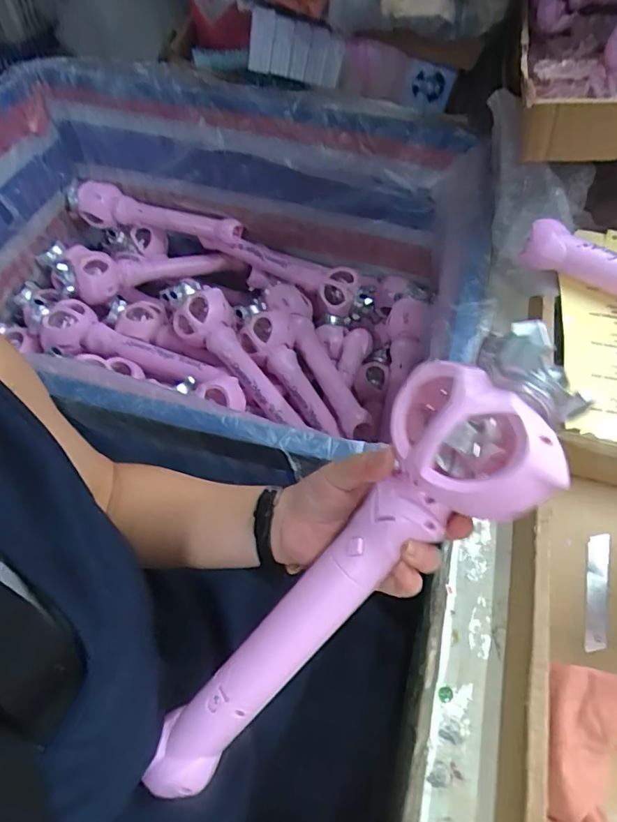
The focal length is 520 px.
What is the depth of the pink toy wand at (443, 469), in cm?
31.6
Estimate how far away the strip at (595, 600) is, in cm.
42.3
